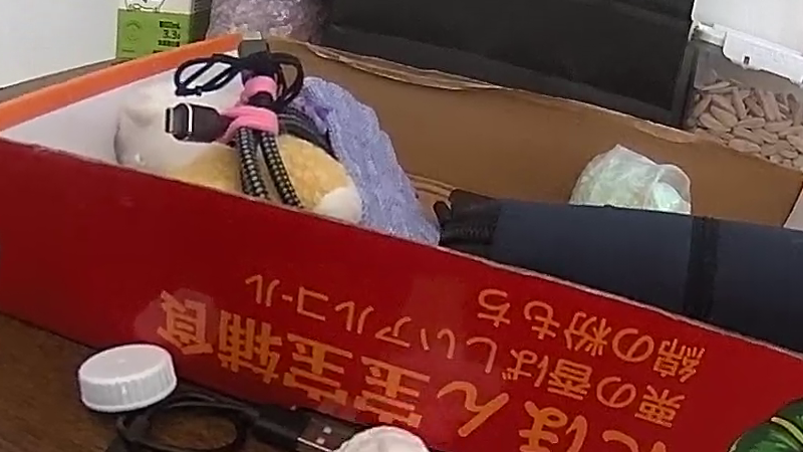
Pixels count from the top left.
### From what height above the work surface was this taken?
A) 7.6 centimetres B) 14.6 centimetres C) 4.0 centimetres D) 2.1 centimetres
B

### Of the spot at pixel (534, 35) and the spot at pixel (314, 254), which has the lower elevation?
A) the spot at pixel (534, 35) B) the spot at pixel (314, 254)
B

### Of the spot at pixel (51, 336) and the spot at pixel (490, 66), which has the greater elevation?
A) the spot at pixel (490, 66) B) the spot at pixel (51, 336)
A

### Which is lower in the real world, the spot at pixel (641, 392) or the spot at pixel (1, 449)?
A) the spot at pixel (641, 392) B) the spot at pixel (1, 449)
B

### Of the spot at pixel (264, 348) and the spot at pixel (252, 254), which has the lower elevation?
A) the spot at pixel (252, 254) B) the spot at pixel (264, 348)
B

